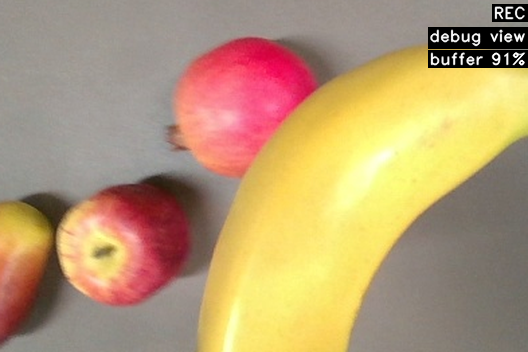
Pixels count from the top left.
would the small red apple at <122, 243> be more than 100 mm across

No.

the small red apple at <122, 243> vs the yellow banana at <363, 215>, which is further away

The small red apple is the farther one.

